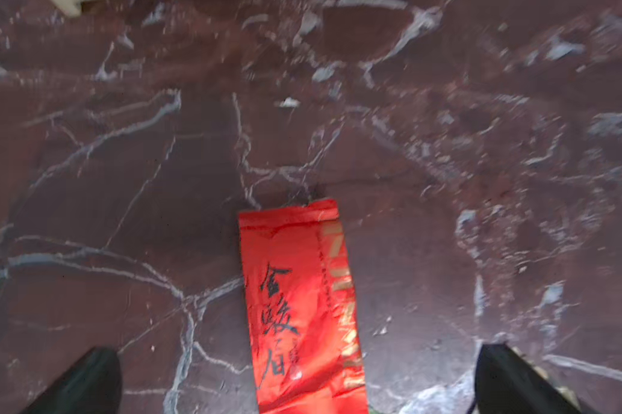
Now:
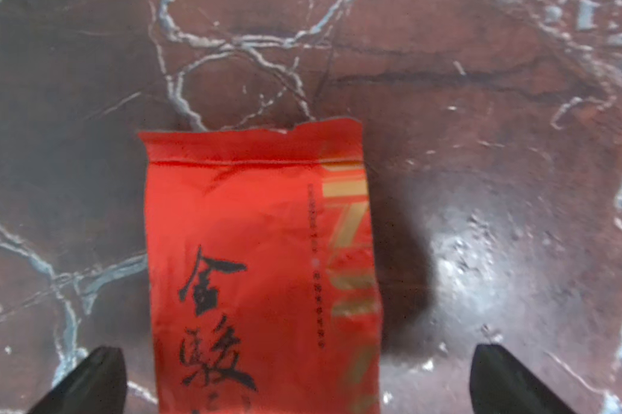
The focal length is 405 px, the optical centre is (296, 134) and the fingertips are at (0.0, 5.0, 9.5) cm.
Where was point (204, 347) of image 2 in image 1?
[273, 313]
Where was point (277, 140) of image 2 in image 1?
[300, 211]
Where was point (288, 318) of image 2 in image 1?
[312, 293]
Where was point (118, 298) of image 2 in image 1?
[217, 308]
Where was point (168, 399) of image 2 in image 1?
[256, 343]
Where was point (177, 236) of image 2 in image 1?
[257, 259]
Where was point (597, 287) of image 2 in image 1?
[457, 278]
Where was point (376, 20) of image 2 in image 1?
[337, 158]
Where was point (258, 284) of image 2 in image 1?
[296, 278]
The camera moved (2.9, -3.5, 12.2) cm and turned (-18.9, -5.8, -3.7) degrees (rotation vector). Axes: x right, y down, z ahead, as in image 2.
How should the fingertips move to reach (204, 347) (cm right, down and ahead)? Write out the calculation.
Match in image 1: (273, 313)
Lens distortion: small
With the camera's turn undone = (273, 313) rotated by (18.9, 5.8, 3.7) degrees = (308, 168)
Parallax in y = 168 − 347 = -179 px
Pixels from centre = 168 − 134 = 34 px
Depth = (focal length × move down − pixels from centre × move ahead) ÷ parallax = (405 × (-3.5) − 34 × 12.2) ÷ (-179) = (-1417.5 − 414.8) ÷ (-179) = -1832.3 ÷ (-179) = 10.2 cm
Right of the camera ≈ -2.3 cm
Down from the camera ≈ 5.1 cm
From the fingertips = (right, down, depth) − fingertips = (-2.3, 5.1, 10.2) − (0.0, 5.0, 9.5) = (-2.3, 0.1, 0.7) cm
Between the fingers? maybe
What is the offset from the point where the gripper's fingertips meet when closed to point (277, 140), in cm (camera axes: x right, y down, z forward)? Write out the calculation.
Match in image 1: (300, 211)
Lens distortion: small
With the camera's turn undone = (300, 211) rotated by (18.9, 5.8, 3.7) degrees = (341, 78)
Parallax in x = 341 − 277 = 64 px
Pixels from centre = 341 − 296 = 45 px
Depth = (focal length × move right − pixels from centre × move ahead) ÷ parallax = (405 × 2.9 − 45 × 12.2) ÷ 64 = (1174.5 − 549) ÷ 64 = 625.5 ÷ 64 = 9.8 cm
Right of the camera = (x − centre x) × depth ÷ focal length = (277 − 296) × 9.8 ÷ 405 = -0.5 cm
Down from the camera = (y − centre y) × depth ÷ focal length = (140 − 134) × 9.8 ÷ 405 = 0.1 cm
From the fingertips = (right, down, depth) − fingertips = (-0.5, 0.1, 9.8) − (0.0, 5.0, 9.5) = (-0.5, -4.9, 0.3) cm
Between the fingers? no
